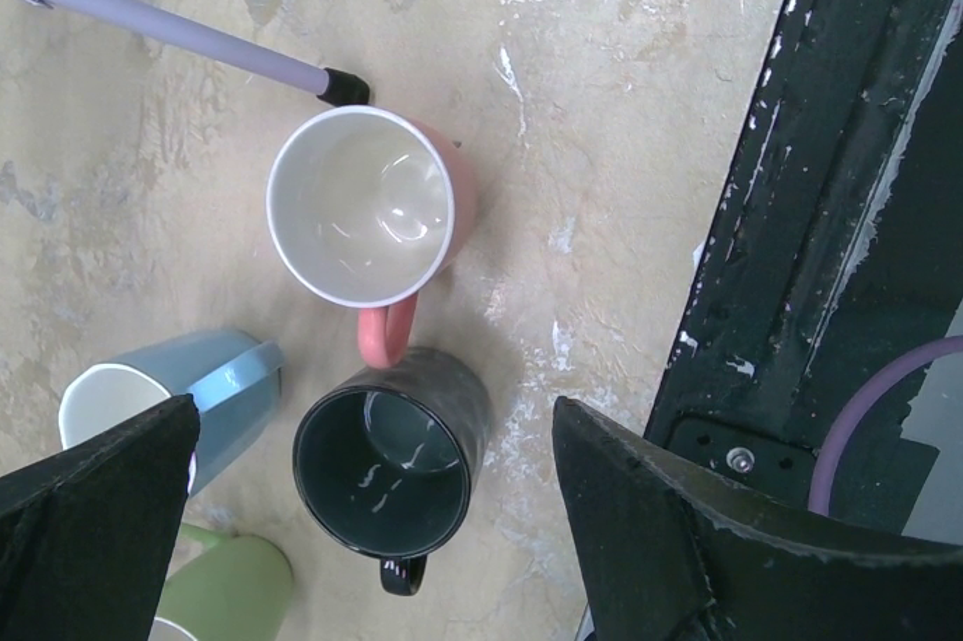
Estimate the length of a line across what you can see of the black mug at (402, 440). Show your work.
Actual size ≈ 11.2 cm
Edges: (337, 539), (456, 360)
Size in the image = √((456 − 337)² + (539 − 360)²) = 215 px
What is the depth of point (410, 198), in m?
0.340
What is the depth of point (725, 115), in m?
0.288
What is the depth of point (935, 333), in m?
0.275
